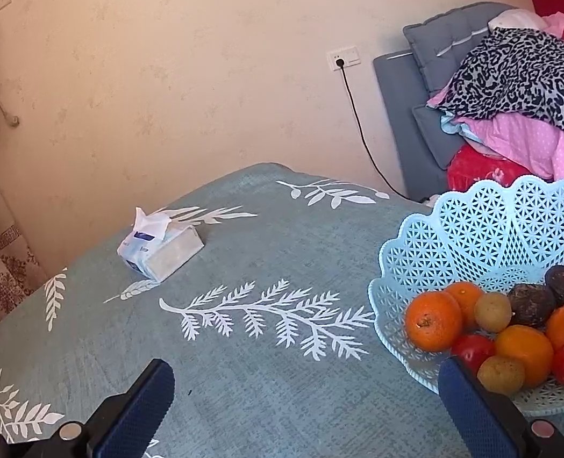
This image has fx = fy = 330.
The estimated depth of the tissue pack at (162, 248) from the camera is 43.7 cm.
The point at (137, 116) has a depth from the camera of 111.2 cm.
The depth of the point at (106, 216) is 114.2 cm.
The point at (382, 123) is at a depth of 158.1 cm.
